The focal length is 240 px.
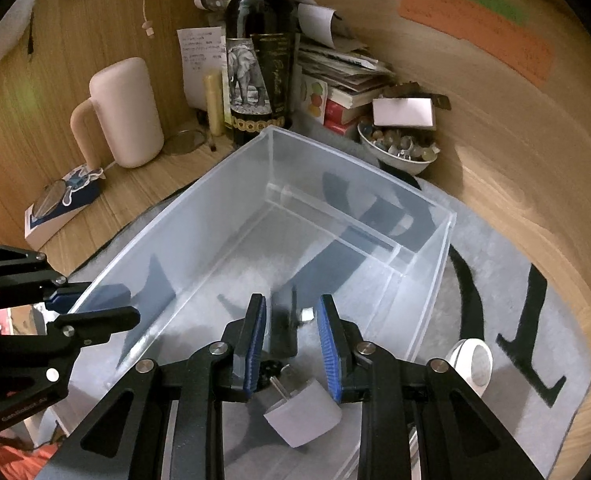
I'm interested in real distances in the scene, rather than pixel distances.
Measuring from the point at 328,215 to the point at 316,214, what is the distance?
0.011 metres

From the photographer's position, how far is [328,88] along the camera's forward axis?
24.2 cm

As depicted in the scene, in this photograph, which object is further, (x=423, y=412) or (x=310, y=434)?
(x=310, y=434)

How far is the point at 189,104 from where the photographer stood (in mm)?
342

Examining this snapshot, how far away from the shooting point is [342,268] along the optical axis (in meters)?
0.203

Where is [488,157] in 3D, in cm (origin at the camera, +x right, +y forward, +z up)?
(26.1, 23.8, 11.2)

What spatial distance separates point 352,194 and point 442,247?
8.4 cm

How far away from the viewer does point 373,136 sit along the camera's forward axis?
0.867 ft

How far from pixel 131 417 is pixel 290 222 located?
200 mm

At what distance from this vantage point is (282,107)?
23.8 centimetres

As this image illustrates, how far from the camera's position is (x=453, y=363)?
0.455 feet

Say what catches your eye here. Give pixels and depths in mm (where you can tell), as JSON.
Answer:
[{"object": "clear plastic bin", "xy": [335, 155]}, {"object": "white plug adapter", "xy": [304, 420], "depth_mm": 106}]

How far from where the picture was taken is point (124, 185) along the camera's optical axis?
0.266 metres

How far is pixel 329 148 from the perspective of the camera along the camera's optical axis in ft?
0.569

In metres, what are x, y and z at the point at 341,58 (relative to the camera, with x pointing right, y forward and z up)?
(0.052, 0.213, 0.201)

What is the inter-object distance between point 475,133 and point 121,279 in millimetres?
399

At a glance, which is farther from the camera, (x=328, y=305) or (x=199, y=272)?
(x=199, y=272)

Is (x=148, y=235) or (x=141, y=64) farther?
(x=141, y=64)
